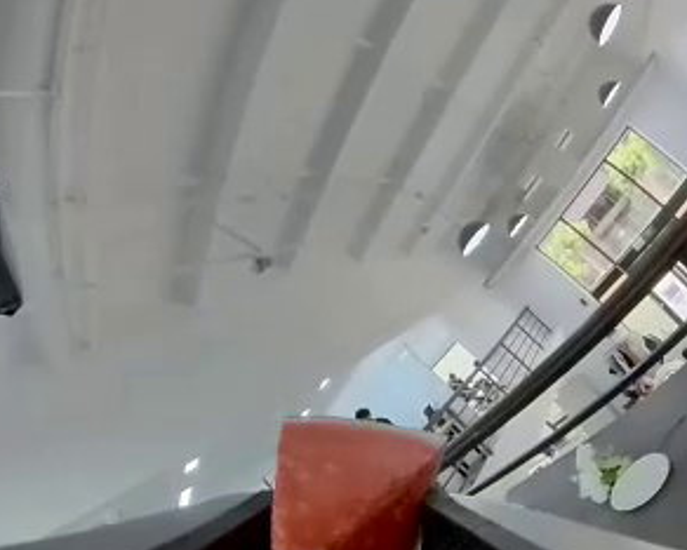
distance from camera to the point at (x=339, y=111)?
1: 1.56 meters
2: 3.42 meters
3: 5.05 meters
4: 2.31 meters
2
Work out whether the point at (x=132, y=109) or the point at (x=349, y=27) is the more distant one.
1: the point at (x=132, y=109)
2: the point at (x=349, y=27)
2
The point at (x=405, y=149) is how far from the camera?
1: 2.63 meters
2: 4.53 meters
2
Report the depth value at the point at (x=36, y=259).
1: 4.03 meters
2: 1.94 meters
2
